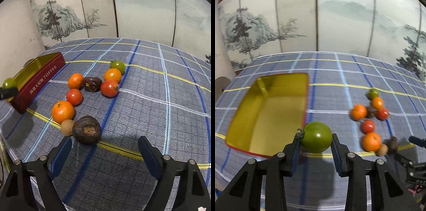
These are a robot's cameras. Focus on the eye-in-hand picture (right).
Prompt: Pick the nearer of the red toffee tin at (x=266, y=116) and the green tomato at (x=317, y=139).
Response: The green tomato

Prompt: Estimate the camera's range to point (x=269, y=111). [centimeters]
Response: 24.3 cm

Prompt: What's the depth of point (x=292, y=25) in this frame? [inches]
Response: 28.8 in

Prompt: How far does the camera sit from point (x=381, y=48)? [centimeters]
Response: 72.1 cm

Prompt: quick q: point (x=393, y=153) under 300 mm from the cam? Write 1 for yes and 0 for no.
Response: 1

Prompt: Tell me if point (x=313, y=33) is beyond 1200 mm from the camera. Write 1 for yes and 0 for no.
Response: 0

